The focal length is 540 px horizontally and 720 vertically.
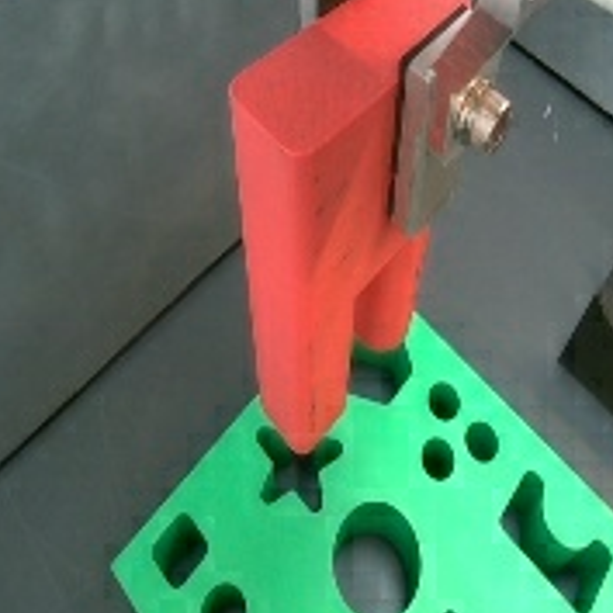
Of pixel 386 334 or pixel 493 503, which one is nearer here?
pixel 386 334

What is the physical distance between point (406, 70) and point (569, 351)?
0.357 m

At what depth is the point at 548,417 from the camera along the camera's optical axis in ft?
1.346

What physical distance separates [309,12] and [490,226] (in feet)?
1.301

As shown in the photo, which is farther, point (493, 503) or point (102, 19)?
point (102, 19)

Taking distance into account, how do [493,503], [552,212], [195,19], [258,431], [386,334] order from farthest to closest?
[552,212], [195,19], [258,431], [493,503], [386,334]

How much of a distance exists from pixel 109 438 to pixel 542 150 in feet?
1.455

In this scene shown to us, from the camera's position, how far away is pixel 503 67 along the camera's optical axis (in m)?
0.583

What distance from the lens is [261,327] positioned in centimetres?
15.9

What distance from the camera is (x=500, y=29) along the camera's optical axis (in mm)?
106

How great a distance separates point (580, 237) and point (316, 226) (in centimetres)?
44.1

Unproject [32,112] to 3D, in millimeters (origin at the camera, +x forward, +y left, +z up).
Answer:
(382, 189, 101)

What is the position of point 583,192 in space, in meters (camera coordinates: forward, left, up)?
(0.505, -0.269, 0.083)

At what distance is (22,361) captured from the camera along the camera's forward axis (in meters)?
0.398

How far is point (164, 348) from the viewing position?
0.443 metres

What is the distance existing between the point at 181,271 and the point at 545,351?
0.994 feet

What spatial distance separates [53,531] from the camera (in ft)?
1.264

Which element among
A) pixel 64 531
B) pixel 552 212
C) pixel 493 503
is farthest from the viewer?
pixel 552 212

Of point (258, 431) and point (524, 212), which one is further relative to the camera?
point (524, 212)

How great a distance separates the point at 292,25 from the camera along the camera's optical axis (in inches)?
18.99

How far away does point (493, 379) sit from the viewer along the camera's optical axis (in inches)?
16.70

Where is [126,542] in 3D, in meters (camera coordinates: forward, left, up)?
(0.381, 0.121, -0.119)

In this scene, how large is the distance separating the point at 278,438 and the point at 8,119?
0.802ft
